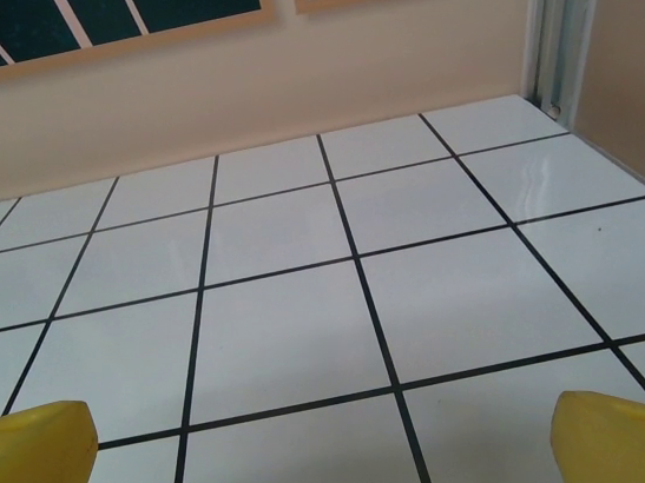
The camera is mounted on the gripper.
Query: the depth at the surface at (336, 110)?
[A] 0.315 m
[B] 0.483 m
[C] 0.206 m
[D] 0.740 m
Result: B
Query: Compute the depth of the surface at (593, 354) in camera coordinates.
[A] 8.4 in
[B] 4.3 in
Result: A
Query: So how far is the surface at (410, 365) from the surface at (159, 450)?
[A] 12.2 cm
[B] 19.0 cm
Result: A
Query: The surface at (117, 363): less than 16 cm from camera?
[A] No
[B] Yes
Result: A
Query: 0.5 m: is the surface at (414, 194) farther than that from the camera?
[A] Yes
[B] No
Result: B
